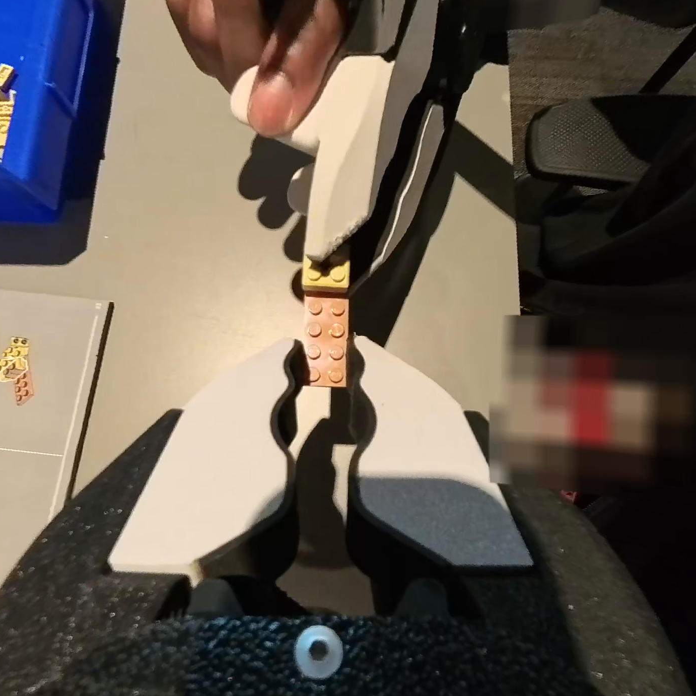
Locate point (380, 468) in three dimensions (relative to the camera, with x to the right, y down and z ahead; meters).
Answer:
(0.006, 0.024, 0.078)

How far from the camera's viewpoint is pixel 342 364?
14.1 cm

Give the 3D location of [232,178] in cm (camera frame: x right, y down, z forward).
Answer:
(-7.6, -10.8, 26.7)

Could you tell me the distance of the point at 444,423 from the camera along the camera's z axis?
9.1 centimetres

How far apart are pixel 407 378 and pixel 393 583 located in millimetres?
50

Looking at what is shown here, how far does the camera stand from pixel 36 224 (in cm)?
24.9

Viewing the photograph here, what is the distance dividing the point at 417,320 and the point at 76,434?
206mm

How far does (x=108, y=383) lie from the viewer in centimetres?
22.6

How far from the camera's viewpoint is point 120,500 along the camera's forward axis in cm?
6.8

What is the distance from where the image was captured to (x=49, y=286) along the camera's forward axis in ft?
0.79

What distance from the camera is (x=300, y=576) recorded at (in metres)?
0.21

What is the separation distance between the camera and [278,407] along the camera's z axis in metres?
0.09

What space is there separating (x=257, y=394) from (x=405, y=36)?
109 mm

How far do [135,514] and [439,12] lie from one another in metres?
0.18

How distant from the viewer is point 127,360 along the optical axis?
0.23m

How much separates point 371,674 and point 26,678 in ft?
0.14

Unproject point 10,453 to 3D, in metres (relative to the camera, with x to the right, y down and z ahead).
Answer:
(-0.186, 0.059, 0.208)

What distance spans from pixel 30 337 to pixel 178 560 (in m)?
0.23
